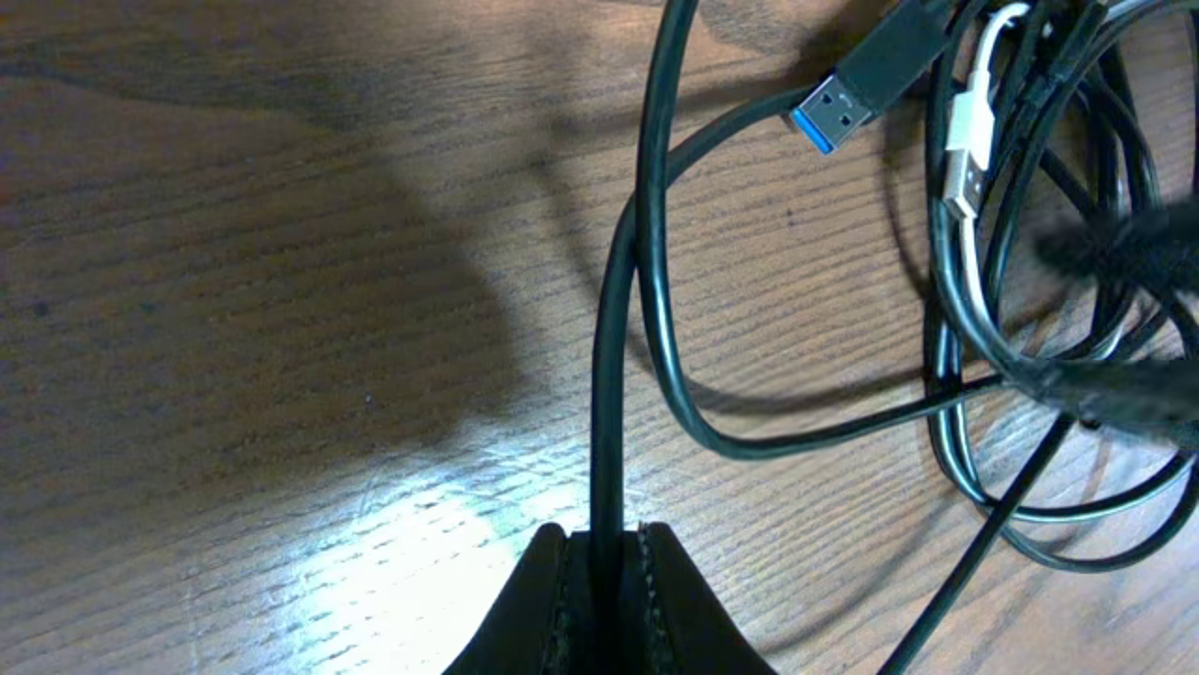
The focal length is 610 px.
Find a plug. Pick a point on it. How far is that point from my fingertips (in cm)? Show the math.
Where the fingertips would meet: pixel (597, 554), depth ≈ 9.5 cm
Plug: pixel (860, 94), depth ≈ 13.2 cm
Forward = object depth - fingertip depth = 13.2 - 9.5 = 3.7 cm
Right of the fingertips ≈ 5.7 cm
Down from the fingertips ≈ -8.7 cm
Total distance = sqrt(forward^2 + right^2 + down^2) = sqrt(3.7^2 + 5.7^2 + (-8.7)^2) = 11.0 cm
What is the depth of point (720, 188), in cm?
13.3
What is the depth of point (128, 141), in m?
0.088
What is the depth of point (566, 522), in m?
0.127
